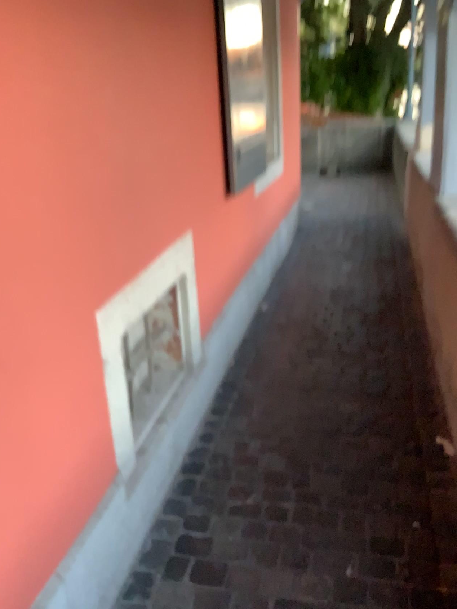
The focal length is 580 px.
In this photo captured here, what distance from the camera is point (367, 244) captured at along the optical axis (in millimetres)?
4578

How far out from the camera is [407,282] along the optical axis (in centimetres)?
373

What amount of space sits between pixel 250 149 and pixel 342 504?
76.6 inches

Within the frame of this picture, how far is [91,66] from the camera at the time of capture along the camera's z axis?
4.74 ft

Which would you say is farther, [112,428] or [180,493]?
[180,493]

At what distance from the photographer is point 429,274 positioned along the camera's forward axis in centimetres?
250

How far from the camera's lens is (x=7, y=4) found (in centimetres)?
112

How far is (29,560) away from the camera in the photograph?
47.7 inches

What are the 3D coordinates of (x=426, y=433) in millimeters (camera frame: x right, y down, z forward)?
(757, 494, 2218)

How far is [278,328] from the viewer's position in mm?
3234

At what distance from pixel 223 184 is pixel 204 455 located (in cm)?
130

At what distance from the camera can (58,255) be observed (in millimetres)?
1327

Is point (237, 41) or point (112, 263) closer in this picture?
point (112, 263)

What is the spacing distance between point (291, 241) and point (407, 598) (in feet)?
11.6

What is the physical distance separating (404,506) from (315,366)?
100 centimetres

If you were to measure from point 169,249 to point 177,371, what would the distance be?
0.56 meters

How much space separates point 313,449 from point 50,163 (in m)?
1.42

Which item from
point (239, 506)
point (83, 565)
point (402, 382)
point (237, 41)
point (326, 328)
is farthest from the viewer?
point (326, 328)

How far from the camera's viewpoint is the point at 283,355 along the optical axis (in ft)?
9.56

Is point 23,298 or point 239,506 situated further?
point 239,506

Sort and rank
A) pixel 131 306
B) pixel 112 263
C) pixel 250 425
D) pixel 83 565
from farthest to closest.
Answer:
pixel 250 425, pixel 131 306, pixel 112 263, pixel 83 565

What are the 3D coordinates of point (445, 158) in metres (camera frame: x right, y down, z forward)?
(1.13, -0.76, 3.04)

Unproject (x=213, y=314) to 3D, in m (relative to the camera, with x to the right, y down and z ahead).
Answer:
(-0.08, 0.05, 2.82)
